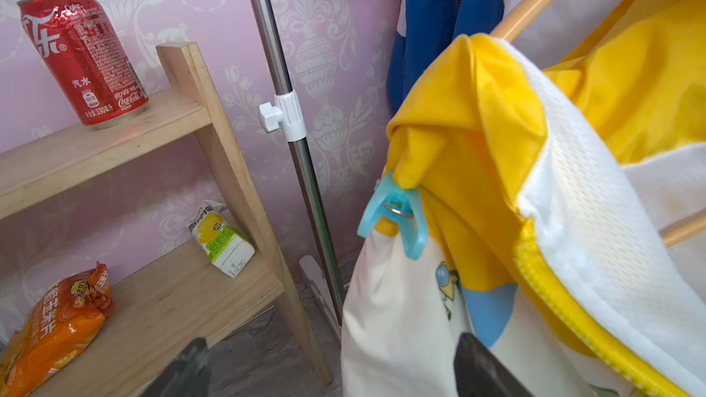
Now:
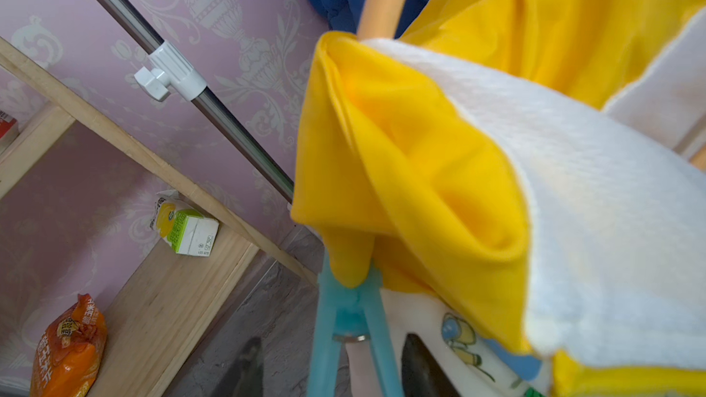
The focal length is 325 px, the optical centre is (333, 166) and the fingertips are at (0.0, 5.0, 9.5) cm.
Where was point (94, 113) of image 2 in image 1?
[225, 123]
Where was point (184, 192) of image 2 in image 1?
[248, 212]
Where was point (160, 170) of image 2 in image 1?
[247, 188]
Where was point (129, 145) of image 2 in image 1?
[236, 159]
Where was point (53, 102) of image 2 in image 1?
[204, 103]
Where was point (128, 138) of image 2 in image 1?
[238, 153]
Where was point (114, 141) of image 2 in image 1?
[228, 151]
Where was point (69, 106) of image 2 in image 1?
[213, 111]
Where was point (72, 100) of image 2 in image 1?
[216, 107]
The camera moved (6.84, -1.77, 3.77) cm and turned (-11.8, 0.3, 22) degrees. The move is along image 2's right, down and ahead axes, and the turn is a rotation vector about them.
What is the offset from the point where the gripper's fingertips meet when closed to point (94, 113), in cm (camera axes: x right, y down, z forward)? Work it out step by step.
Same point in image 1: (225, 123)
Lens distortion: small
Corrected for the turn = (225, 123) rotated by (11.8, -0.3, -22) degrees = (198, 100)
Shift in x = 198 - 94 = 104 px
Pixels from centre = 198 - 333 = -135 px
Depth = (focal length × move right - pixels from centre × move ahead) / shift = (325 × 6.84 - (-135) × 3.77) / 104 = (2223 - (-508.95)) / 104 = 2731.95 / 104 = 26.3 cm
Right of the camera ≈ -19.4 cm
Down from the camera ≈ -4.0 cm
From the fingertips = (right, down, depth) - fingertips = (-19.4, -4.0, 26.3) - (0.0, 5.0, 9.5) = (-19.4, -9.0, 16.8) cm
Would closing now pinch that exact spot? no
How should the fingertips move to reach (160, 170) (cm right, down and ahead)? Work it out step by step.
Same point in image 1: (247, 188)
Lens distortion: small
Corrected for the turn = (247, 188) rotated by (11.8, -0.3, -22) degrees = (247, 153)
Shift in x = 247 - 160 = 87 px
Pixels from centre = 247 - 333 = -86 px
Depth = (focal length × move right - pixels from centre × move ahead) / shift = (325 × 6.84 - (-86) × 3.77) / 87 = (2223 - (-324.22)) / 87 = 2547.22 / 87 = 29.3 cm
Right of the camera = (x - centre x) × depth / focal length = (160 - 333) × 29.3 / 325 = -15.6 cm
Down from the camera = (y - centre y) × depth / focal length = (170 - 166) × 29.3 / 325 = 0.4 cm
From the fingertips = (right, down, depth) - fingertips = (-15.6, 0.4, 29.3) - (0.0, 5.0, 9.5) = (-15.6, -4.6, 19.8) cm
Would closing now pinch that exact spot? no
